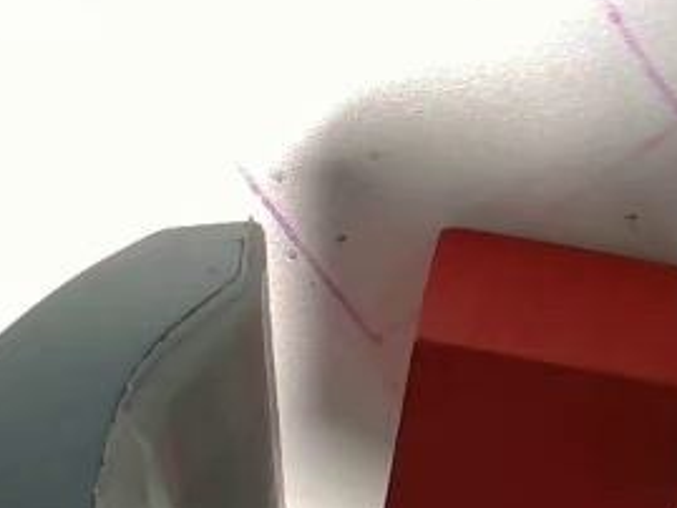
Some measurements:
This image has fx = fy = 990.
Q1. At what distance from the camera does the spot at <532, 393> appear? Tell me briefly.
A1. That's 0.131 meters.

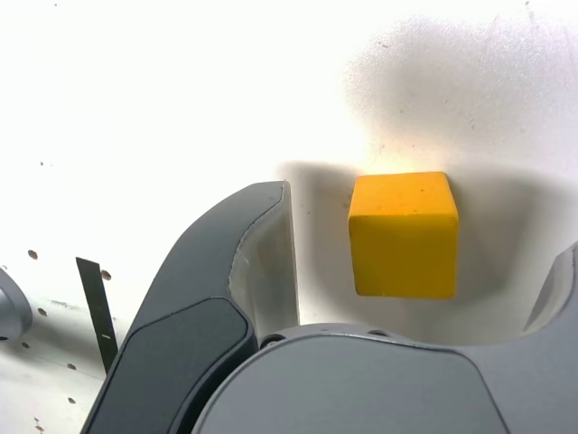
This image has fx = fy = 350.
Q2. At what distance from the camera does the spot at <234, 144> appear? Tell me briefly.
A2. That's 0.179 meters.

